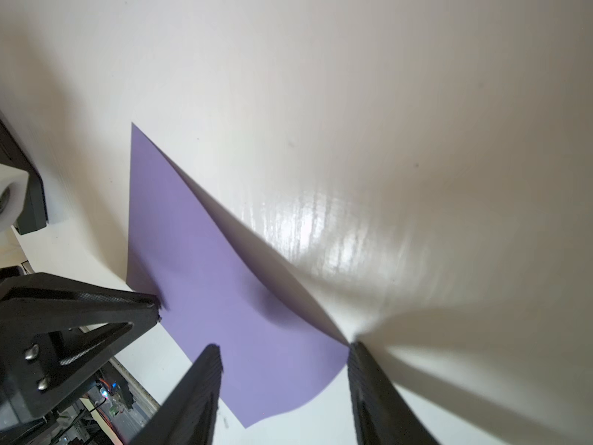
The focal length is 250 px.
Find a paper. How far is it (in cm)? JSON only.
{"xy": [282, 360], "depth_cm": 12.2}
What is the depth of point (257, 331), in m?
0.124
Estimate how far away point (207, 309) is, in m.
0.145
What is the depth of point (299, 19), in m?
0.062
